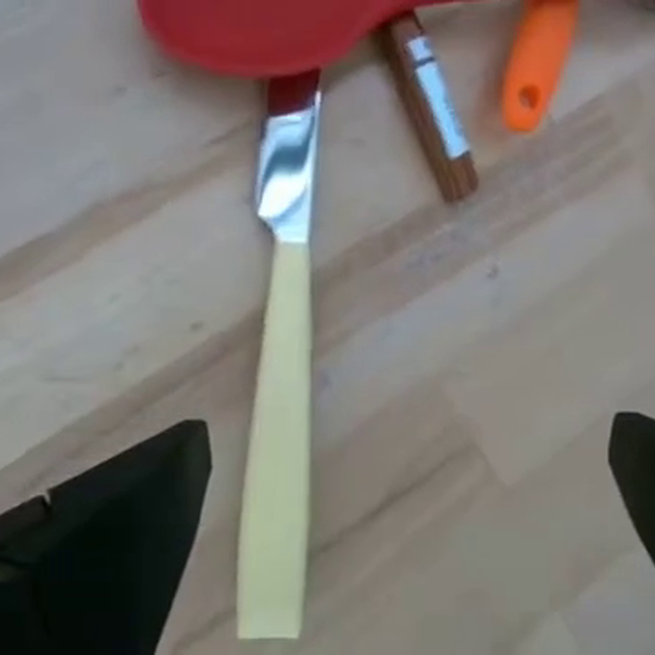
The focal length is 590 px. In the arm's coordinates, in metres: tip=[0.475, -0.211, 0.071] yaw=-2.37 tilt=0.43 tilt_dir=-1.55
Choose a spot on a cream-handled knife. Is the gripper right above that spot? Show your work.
Cream-handled knife: at (277, 384)
Spot straight below the gripper: (318, 390)
Offset right in the image ≈ -0.013 m
Offset up in the image ≈ 0.003 m
Image right, in the arm's axes = (cos(yaw), sin(yaw)) = (cos(-2.37), sin(-2.37)) = (-0.717, -0.697)
Image up, in the arm's axes = (-sin(yaw), cos(yaw)) = (0.697, -0.717)
Move = offset right × image right + offset up × image up = -0.013 × (-0.717, -0.697) + 0.003 × (0.697, -0.717) = (0.011, 0.007) m
New position = tip + move = (0.475, -0.211) + (0.011, 0.007) = (0.486, -0.204) m
Distance to move = √(0.011² + 0.007²) = 0.013 m
Lined up (within 0.02 m)? 0.013 < 0.02, so yes
